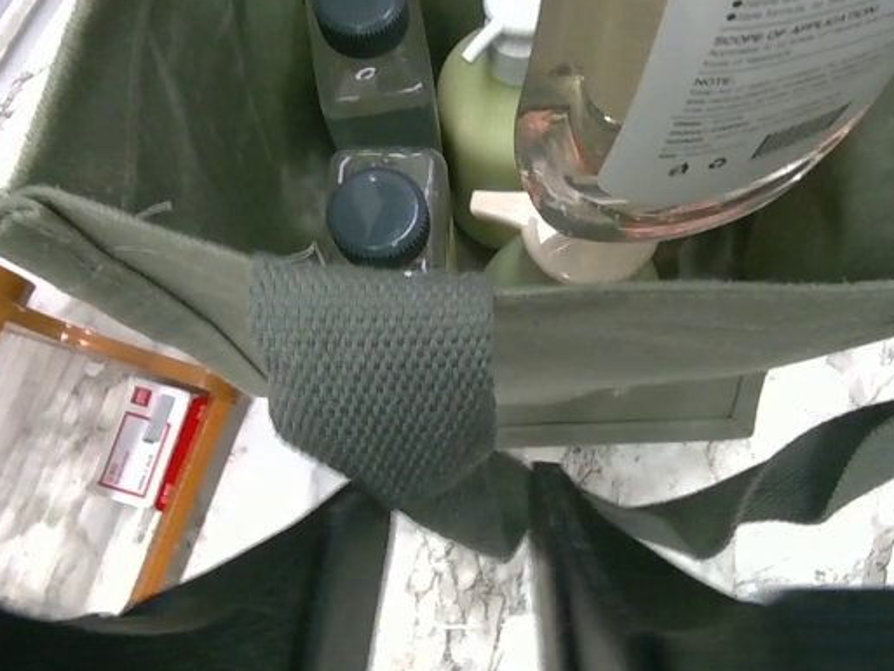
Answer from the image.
Give the depth of the canvas bag at pixel x=166, y=192 relative to the camera. Tell me briefly.

Estimated at 0.159m.

In this picture, the canvas bag at pixel x=166, y=192 is left of the gripper or right? Tell me briefly.

Left, no doubt.

